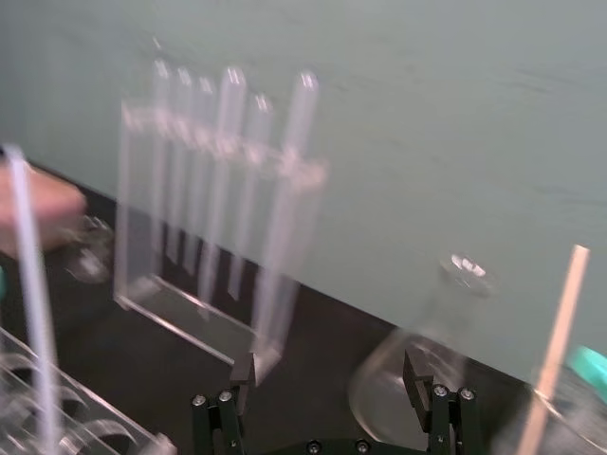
Seen from the camera, the surface at 220,176 lies at a depth of 27 cm.
The distance from the camera to the surface at 573,157 is 52 cm.
As the crow flies, the surface at 404,220 to the surface at 446,197 is 8 cm.
